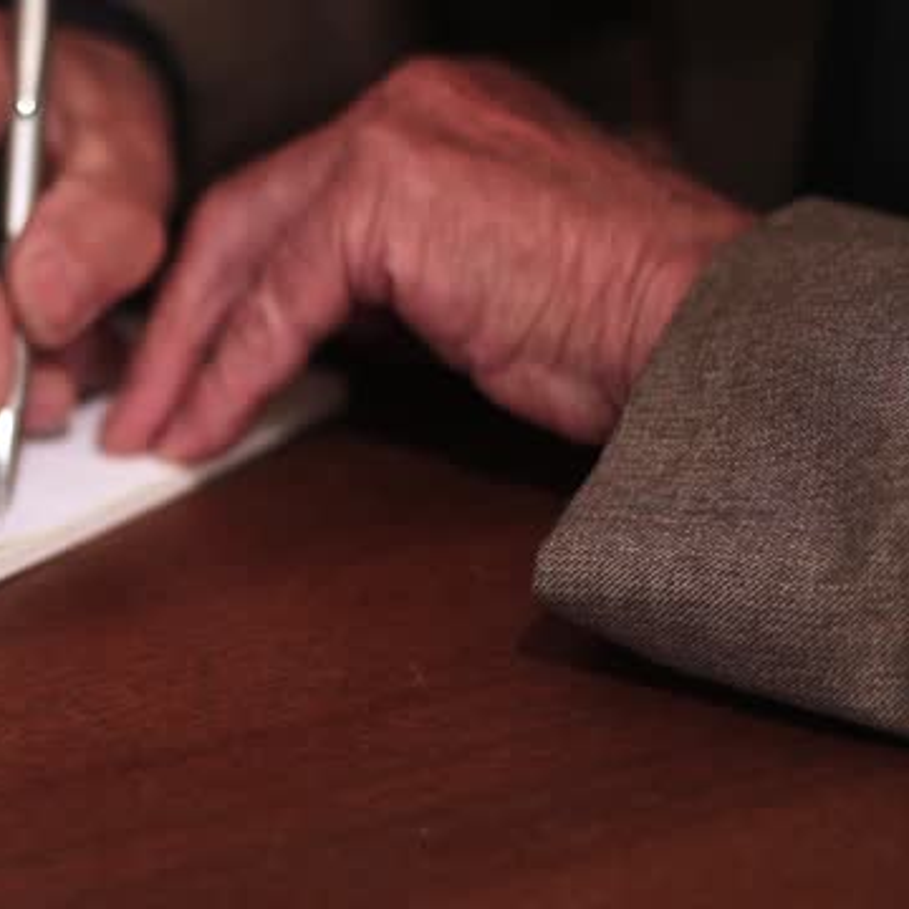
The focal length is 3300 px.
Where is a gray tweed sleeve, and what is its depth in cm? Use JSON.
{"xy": [768, 475], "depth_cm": 77.4}
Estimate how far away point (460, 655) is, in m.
0.81
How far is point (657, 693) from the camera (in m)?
0.79
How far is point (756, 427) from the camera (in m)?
0.78
